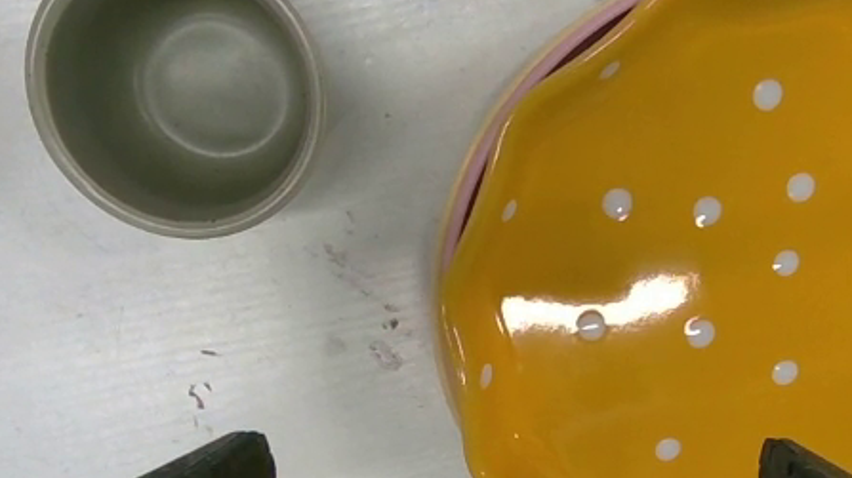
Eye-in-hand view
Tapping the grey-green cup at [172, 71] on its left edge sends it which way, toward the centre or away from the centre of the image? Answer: Toward the centre.
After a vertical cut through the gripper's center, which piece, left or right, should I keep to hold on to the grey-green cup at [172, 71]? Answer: Left.
